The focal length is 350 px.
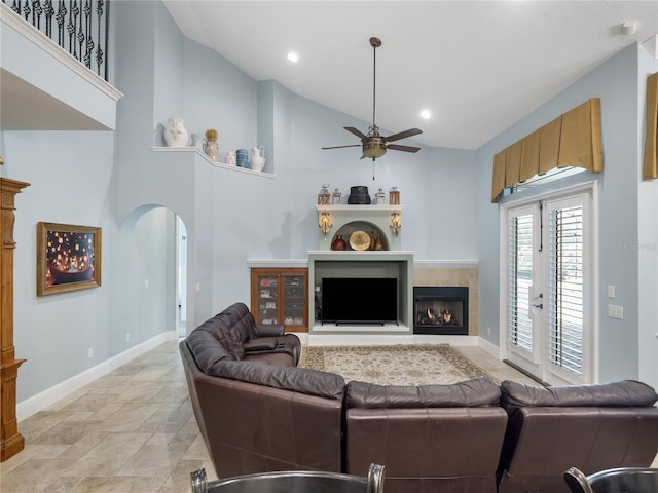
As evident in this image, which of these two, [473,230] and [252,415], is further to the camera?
[473,230]

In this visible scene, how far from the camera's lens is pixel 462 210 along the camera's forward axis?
21.0 ft

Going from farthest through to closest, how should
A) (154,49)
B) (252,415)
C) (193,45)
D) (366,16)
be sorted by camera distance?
(193,45)
(154,49)
(366,16)
(252,415)

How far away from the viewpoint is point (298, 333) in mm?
6191

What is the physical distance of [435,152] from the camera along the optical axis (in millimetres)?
6516

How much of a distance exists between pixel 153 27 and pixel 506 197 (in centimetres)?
564

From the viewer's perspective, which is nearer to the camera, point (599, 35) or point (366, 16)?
point (599, 35)

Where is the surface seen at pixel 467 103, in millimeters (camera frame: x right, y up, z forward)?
(1875, 1945, 4680)

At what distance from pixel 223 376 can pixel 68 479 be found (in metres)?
1.47

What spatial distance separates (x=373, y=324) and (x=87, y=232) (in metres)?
4.57

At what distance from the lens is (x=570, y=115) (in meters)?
3.58

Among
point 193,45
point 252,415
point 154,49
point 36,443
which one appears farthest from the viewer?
point 193,45

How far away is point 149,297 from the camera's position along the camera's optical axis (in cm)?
554

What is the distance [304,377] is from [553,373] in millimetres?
3591

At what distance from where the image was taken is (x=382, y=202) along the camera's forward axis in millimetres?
6398

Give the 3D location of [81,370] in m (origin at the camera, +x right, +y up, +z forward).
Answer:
(-2.93, -1.47, 4.08)

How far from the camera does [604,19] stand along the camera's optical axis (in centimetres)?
276

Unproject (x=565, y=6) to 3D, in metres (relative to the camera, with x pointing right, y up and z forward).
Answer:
(1.90, 1.93, 2.77)

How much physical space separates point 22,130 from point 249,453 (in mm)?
3496

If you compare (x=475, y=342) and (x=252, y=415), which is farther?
(x=475, y=342)

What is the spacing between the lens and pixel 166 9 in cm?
511

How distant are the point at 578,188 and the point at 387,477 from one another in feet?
11.3

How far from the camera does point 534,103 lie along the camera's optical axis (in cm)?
423
